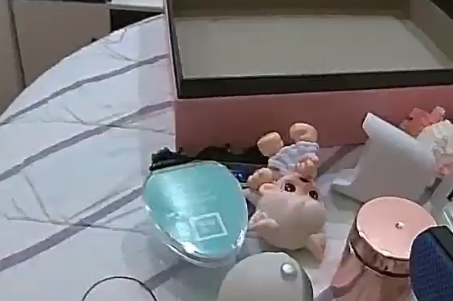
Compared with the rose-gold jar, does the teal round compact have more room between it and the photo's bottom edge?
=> yes
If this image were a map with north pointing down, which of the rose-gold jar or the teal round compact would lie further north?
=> the rose-gold jar
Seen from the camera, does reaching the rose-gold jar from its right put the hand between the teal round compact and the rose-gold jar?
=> no
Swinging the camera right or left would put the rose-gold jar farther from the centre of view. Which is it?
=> left
